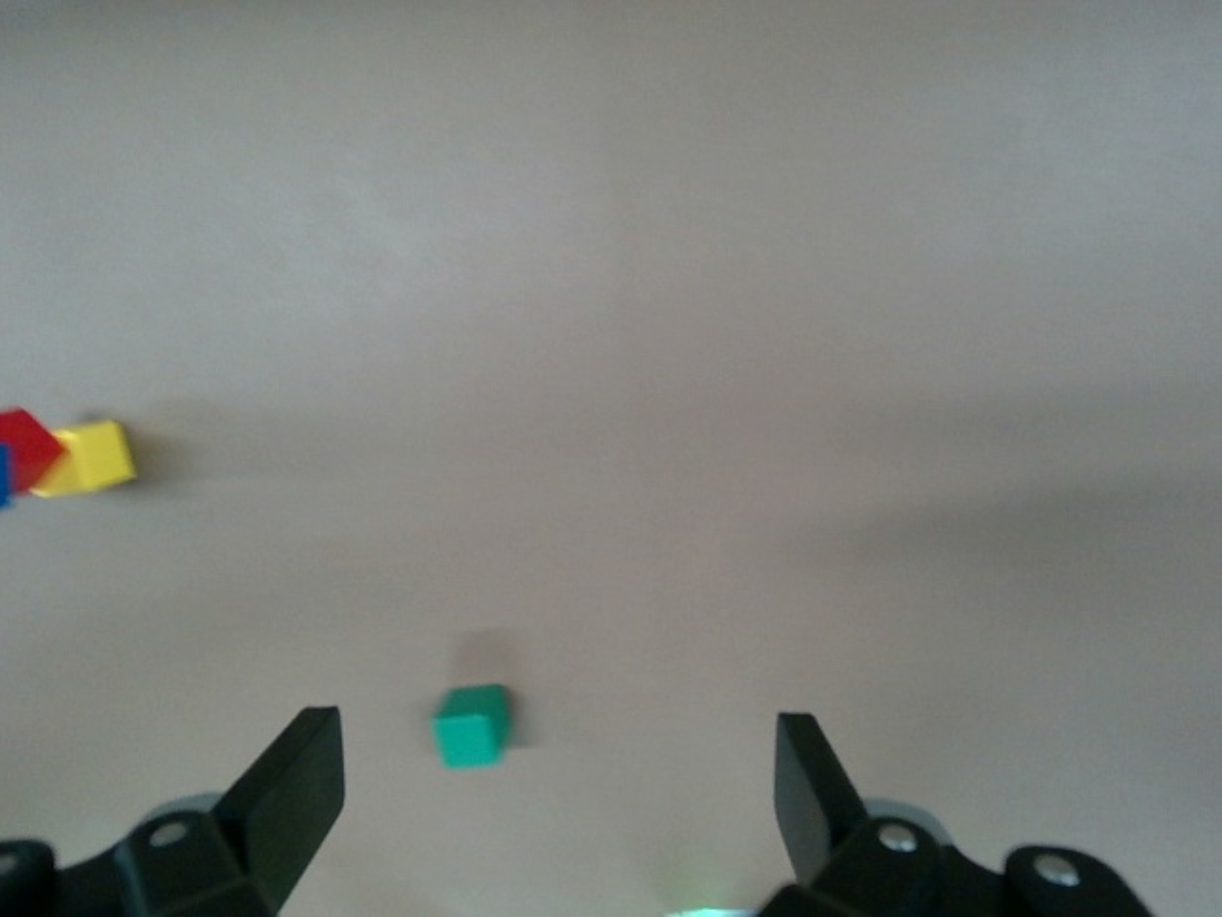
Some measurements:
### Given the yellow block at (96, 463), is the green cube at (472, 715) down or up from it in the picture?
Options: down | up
down

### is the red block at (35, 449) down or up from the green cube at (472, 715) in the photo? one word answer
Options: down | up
up

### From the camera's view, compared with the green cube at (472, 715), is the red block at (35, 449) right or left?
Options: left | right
left

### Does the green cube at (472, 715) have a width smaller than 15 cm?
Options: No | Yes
Yes

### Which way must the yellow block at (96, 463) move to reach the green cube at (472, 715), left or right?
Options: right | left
right

